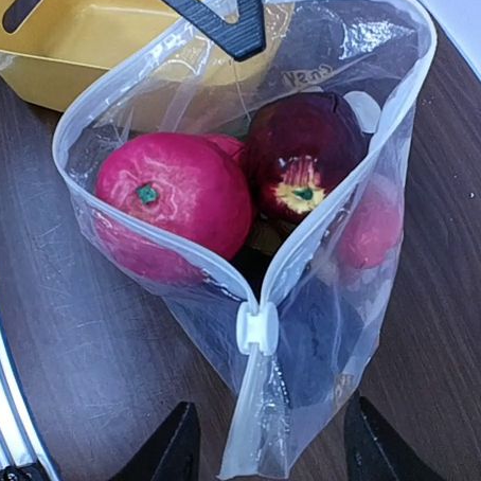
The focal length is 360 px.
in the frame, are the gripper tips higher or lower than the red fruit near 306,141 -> Lower
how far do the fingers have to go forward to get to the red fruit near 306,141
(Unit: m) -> Roughly 0.097 m
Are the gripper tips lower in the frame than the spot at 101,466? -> No
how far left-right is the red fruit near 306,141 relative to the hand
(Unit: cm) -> 1.6 cm right
